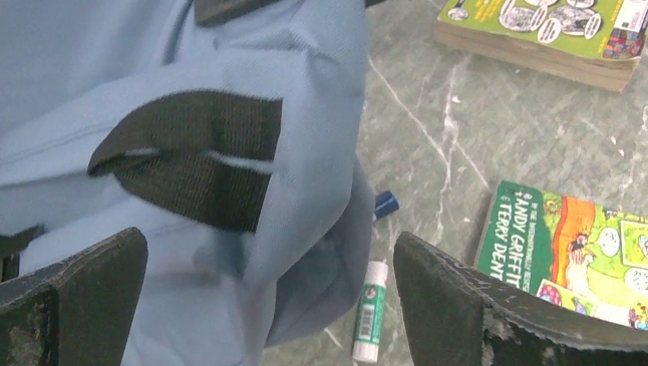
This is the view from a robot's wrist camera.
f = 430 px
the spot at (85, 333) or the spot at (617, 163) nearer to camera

The spot at (85, 333)

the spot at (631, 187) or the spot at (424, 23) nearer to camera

The spot at (631, 187)

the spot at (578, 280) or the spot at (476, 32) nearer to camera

The spot at (578, 280)

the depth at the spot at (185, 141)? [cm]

17.3 centimeters

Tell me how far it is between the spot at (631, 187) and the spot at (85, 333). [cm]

45.5 centimeters

